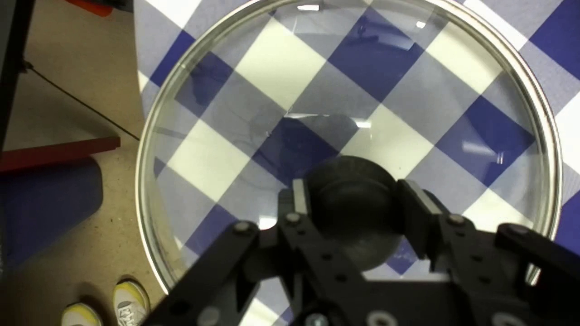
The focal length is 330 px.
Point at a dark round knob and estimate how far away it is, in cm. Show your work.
Pixel: (353, 215)
Edge pixels: (345, 155), (367, 269)
Size in the image = sqrt((367 - 345)^2 + (269 - 155)^2) = 116 px
Real size ≈ 5.6 cm
Depth = focal length * real size / size in the image = 330 * 5.6 / 116 = 15.9 cm
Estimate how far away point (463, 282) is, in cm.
8.7
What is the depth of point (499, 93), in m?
0.203
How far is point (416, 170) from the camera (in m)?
0.220
